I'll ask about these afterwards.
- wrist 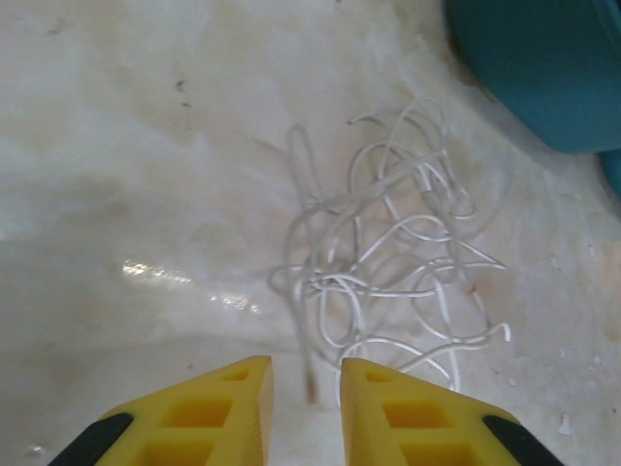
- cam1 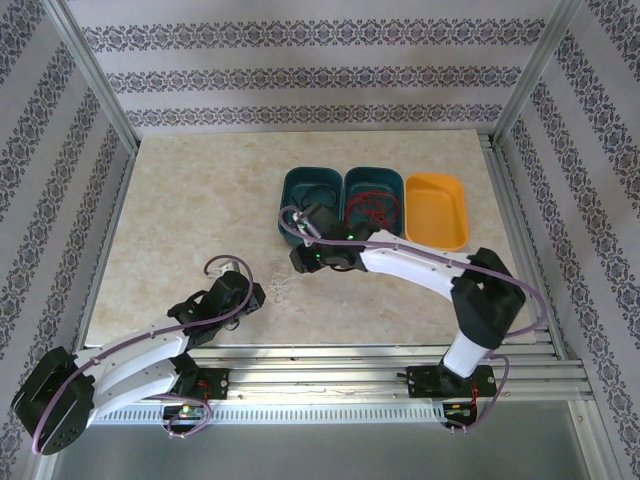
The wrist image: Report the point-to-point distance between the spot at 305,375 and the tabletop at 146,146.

about 9.2 cm

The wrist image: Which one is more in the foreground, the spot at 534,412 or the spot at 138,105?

the spot at 138,105

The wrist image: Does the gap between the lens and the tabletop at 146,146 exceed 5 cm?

yes

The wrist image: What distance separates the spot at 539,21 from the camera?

about 15.1 cm

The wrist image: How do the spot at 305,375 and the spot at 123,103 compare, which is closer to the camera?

the spot at 123,103

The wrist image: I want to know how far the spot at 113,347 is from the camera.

about 10.4 cm

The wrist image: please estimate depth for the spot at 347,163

about 15.1 cm

